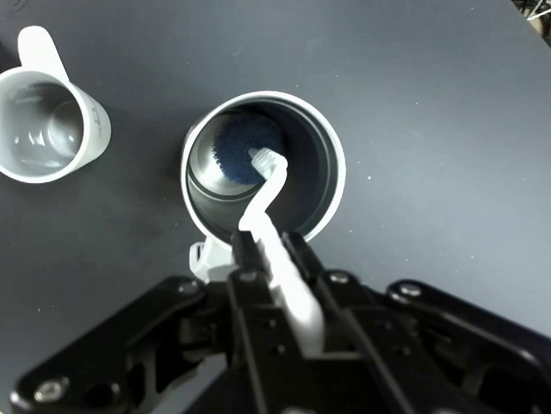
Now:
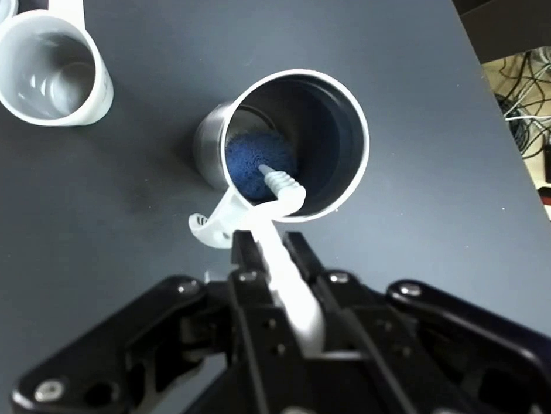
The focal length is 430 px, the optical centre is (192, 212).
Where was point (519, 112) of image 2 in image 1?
[549, 4]
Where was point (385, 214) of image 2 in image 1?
[423, 170]
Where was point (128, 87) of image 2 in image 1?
[122, 111]
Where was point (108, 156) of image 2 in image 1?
[121, 186]
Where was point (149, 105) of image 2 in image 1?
[148, 124]
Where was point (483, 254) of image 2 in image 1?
[544, 185]
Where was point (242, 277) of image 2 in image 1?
on the gripper
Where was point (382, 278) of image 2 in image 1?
[436, 237]
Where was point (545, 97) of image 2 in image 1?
out of view
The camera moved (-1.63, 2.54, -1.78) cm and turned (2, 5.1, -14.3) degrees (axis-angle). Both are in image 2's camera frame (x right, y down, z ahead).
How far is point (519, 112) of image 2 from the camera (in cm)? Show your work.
Match in image 1: (549, 4)
Lens distortion: small
Corrected for the turn = (549, 4) rotated by (-2, -5.1, 14.3) degrees = (519, 117)
Disparity in y = 117 − 112 = 5 px, too small to triangulate
Depth ≈ 122.3 cm
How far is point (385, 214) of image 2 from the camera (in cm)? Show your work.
Match in image 1: (423, 170)
Lens distortion: small
Corrected for the turn = (423, 170) rotated by (-2, -5.1, 14.3) degrees = (377, 238)
Disparity in y = 238 − 214 = 24 px
Pixels from centre = 238 − 212 = 26 px
Depth = (focal length × move down − pixels from centre × move ahead) / disparity = (430 × 2.54 − 26 × (-1.78)) / 24 = (1092.2 − (-46.28)) / 24 = 1138.48 / 24 = 47.4 cm
